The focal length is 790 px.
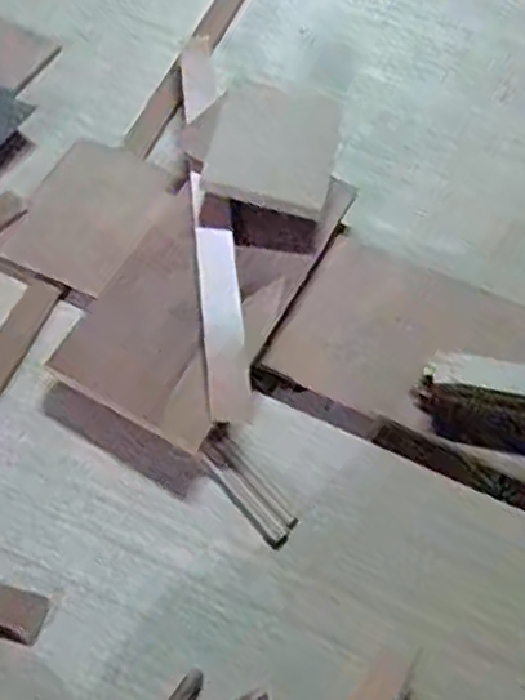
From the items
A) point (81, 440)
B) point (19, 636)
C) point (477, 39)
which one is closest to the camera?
point (19, 636)

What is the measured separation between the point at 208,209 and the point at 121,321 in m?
0.15

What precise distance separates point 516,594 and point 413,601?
8.5 cm

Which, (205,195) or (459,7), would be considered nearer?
(205,195)

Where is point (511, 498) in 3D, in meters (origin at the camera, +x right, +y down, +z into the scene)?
(0.222, 0.132, 0.726)

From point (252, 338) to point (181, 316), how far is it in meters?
0.07

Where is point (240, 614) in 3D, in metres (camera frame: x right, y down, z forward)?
(-0.018, 0.212, 0.648)

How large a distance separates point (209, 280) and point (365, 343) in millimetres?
161

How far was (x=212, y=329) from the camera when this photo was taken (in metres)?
0.72

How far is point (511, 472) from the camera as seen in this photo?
72.6cm

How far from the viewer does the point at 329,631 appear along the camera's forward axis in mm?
657

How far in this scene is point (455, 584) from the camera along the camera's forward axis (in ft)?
2.21

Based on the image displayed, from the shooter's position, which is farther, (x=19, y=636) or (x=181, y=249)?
(x=181, y=249)

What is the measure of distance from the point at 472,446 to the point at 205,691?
0.31 meters

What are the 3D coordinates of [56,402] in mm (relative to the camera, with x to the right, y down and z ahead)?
(-184, 47, 697)

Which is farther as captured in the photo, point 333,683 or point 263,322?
point 263,322

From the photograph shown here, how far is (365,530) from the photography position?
0.70 meters

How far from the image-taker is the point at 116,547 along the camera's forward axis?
65.3 centimetres

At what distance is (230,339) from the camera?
28.62 inches

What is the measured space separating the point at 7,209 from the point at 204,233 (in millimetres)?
207

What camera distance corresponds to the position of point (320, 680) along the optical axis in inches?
25.09

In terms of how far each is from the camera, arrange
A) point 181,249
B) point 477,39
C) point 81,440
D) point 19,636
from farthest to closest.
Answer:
point 477,39 → point 181,249 → point 81,440 → point 19,636

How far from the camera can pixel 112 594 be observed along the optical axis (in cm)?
63.5
